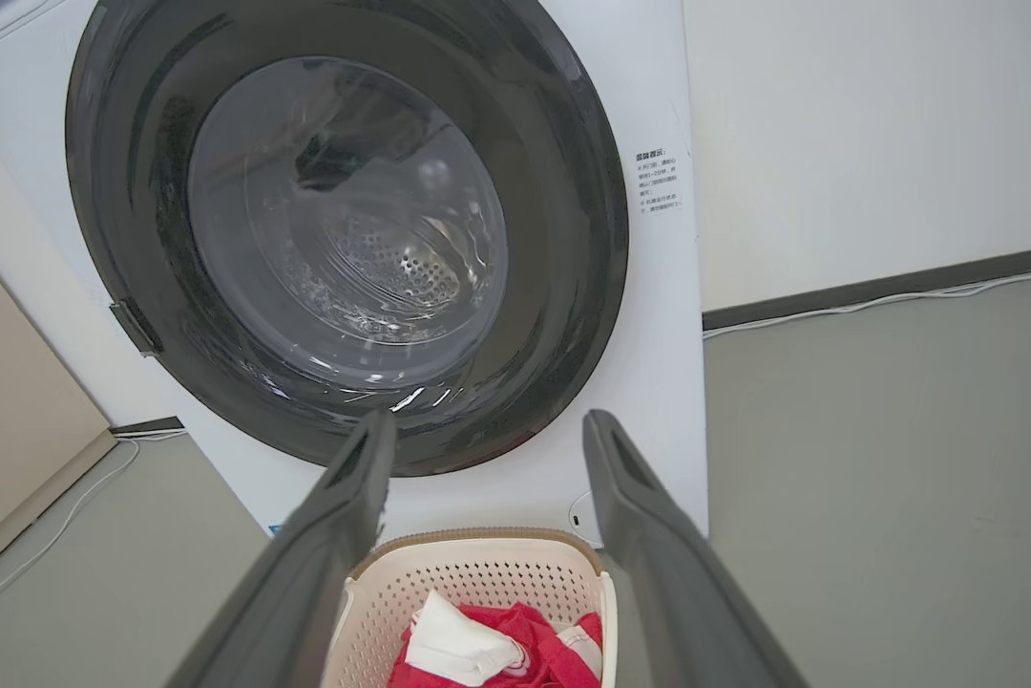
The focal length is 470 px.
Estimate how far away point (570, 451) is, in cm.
50.8
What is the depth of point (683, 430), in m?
0.477
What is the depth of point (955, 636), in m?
0.426
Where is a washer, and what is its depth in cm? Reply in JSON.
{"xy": [382, 178], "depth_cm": 41.5}
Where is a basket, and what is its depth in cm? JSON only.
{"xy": [493, 567], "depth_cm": 52.9}
